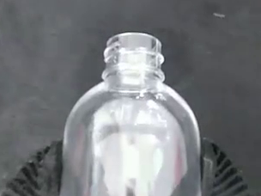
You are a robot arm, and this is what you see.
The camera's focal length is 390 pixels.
Let me know the depth of the spot at column 31, row 38. Reply in plain English.
=> The spot at column 31, row 38 is at a depth of 148 millimetres.
camera to the spot at column 22, row 23 distance pls
Reply in plain English.
=> The depth of the spot at column 22, row 23 is 147 millimetres.
Does the spot at column 30, row 0 fall at a range of less than 300 millimetres from the camera? True or false?
=> true
300 millimetres: is the spot at column 3, row 74 farther than that from the camera? True or false?
=> false
